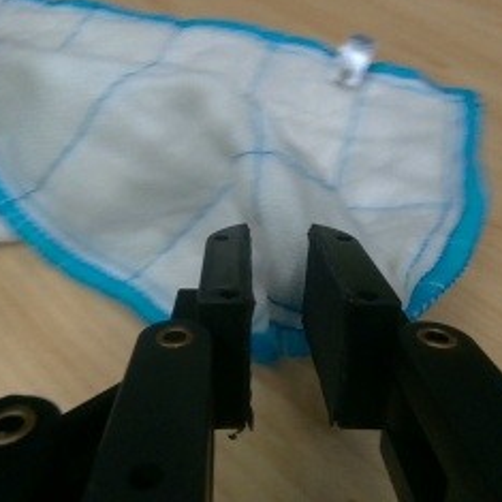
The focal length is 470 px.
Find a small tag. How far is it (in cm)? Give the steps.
Position in the image: (355, 58)
Edges: (338, 61), (372, 61)
Apparent size = 372 − 338 = 34 px
Real size ≈ 1.6 cm
Distance = focal length × real size / apparent size = 470 × 1.6 / 34 = 22.1 cm
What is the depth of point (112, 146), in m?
0.144
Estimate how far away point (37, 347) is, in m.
0.139
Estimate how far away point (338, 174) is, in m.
0.175
